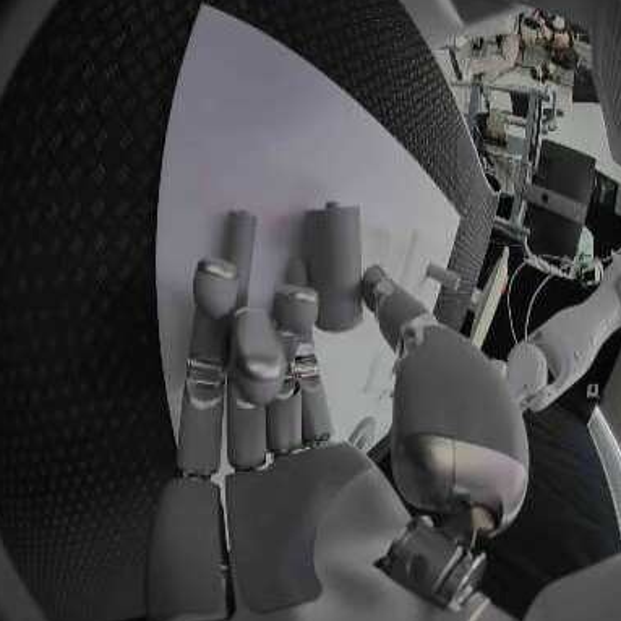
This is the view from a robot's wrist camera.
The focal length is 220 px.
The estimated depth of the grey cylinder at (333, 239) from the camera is 12.0 centimetres.
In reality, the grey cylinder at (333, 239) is 3.3 centimetres wide.
